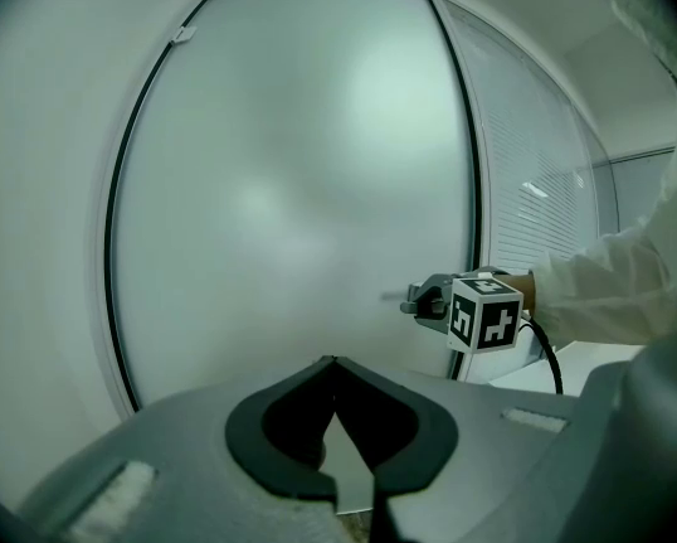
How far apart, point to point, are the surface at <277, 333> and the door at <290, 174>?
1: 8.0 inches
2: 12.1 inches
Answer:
2: 12.1 inches
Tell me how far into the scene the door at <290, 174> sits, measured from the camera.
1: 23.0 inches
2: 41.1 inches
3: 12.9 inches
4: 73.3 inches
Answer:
3: 12.9 inches
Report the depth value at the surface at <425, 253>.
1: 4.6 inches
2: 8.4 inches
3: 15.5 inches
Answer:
3: 15.5 inches
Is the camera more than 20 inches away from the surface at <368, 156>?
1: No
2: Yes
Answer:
1: No
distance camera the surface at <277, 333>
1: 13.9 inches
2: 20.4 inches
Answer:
1: 13.9 inches
